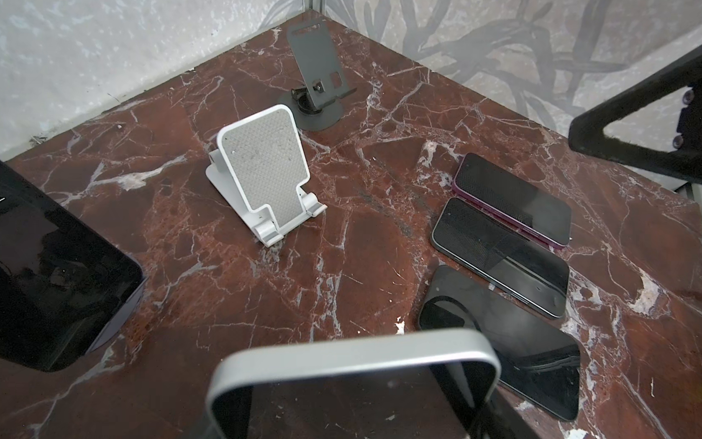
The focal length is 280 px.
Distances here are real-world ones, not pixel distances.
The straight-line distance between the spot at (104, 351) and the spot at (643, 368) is forty-six centimetres.
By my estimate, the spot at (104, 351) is twenty-one centimetres from the camera.
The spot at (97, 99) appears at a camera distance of thirty-six centimetres.
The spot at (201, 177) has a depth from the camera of thirty centimetres.
